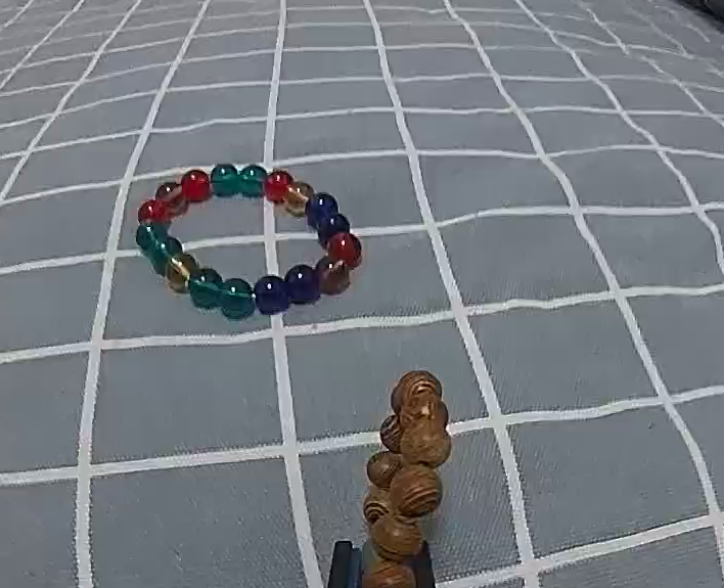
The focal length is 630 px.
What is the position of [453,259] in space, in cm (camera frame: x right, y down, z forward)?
(2.7, -1.1, 18.5)

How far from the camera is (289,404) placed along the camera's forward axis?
0.15m

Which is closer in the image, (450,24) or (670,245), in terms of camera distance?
(670,245)

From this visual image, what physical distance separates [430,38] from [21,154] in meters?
0.21

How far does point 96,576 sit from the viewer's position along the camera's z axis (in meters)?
0.12

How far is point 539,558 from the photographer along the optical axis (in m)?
0.12

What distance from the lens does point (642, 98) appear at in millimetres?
268

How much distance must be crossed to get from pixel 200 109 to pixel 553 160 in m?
0.14

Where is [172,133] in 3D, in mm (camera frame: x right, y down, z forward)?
(-73, -64, 233)

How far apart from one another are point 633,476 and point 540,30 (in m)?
0.28

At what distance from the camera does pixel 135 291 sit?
0.17m

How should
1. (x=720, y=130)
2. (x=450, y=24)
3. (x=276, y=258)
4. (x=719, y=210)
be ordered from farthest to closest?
1. (x=450, y=24)
2. (x=720, y=130)
3. (x=719, y=210)
4. (x=276, y=258)

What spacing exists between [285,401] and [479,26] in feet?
0.89

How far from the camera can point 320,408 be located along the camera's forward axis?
148 mm

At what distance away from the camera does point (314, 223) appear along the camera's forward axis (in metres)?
0.19

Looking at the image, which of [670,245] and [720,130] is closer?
[670,245]

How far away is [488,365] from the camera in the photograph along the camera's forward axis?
0.16m

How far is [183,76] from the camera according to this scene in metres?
0.28

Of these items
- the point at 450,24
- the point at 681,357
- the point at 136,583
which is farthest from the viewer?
the point at 450,24

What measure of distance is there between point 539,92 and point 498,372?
0.537ft

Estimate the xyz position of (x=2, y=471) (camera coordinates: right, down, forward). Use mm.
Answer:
(-88, 39, 130)
